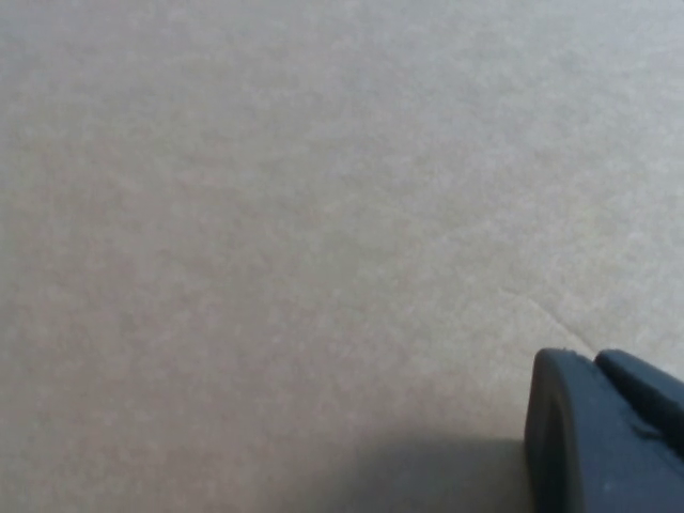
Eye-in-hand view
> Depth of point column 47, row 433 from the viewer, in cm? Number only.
12
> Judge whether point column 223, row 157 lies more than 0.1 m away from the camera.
Yep
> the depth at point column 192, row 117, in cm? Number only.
18
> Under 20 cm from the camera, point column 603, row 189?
Yep
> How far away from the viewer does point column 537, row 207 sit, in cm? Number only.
16
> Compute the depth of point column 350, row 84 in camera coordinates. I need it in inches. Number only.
8
